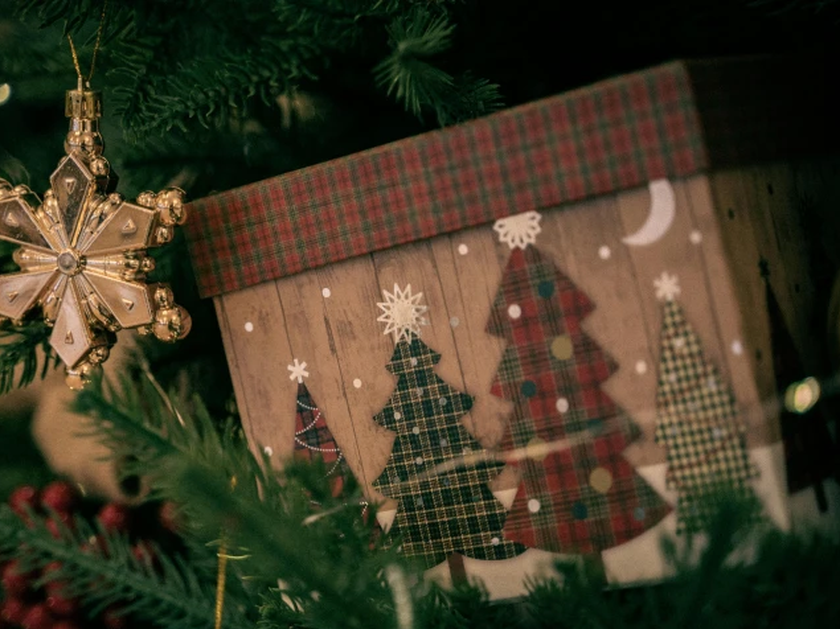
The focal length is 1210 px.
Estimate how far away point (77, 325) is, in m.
0.42
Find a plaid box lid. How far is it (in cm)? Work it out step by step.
Position in the image: (513, 164)
Edges: (191, 249), (820, 85)
Size in the image = sqrt((820 - 191)**2 + (249 - 85)**2) = 650 px
True size ~ 20.6 cm
Depth = focal length * true size / size in the image = 1210 * 20.6 / 650 = 38.3 cm
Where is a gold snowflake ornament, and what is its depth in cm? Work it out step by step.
Position in the image: (82, 251)
Edges: (69, 93), (82, 386)
Size in the image = sqrt((82 - 69)**2 + (386 - 93)**2) = 293 px
True size ~ 10.2 cm
Depth = focal length * true size / size in the image = 1210 * 10.2 / 293 = 42.1 cm
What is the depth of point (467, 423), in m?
0.40
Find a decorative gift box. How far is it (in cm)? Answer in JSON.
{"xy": [546, 317], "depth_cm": 38.1}
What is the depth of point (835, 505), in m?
0.38
